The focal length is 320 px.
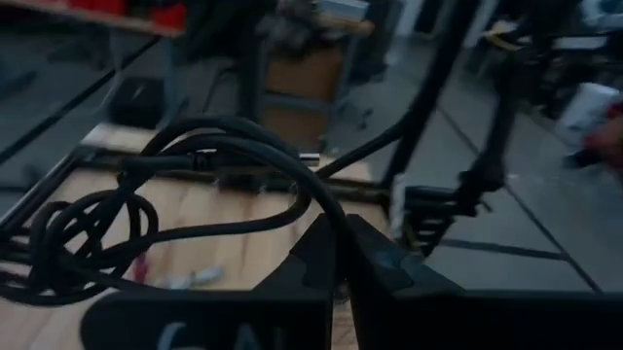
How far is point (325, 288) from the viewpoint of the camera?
6.1 cm

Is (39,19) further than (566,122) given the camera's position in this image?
No

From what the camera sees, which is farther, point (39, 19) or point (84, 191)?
point (39, 19)

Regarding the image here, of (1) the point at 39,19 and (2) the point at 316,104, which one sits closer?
(2) the point at 316,104

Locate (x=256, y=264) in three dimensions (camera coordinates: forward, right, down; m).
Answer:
(0.603, -0.110, 0.167)

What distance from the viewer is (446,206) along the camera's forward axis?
862 mm

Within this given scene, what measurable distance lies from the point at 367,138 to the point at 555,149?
2.594m

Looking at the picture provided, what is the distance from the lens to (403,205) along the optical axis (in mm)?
767

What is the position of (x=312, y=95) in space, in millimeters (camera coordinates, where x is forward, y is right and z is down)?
(2472, -6, -646)

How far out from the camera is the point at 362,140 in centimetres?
307.5

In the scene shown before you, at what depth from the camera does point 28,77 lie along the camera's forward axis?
2719 mm

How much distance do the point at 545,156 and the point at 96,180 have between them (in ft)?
14.295

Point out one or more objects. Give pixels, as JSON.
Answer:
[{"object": "black cable", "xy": [195, 185]}]

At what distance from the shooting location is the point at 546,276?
2053 mm

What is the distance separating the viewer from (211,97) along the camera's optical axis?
316.9cm

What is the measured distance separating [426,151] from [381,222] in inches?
103.62

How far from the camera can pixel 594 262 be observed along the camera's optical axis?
2.242m

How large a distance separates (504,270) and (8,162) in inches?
124.69
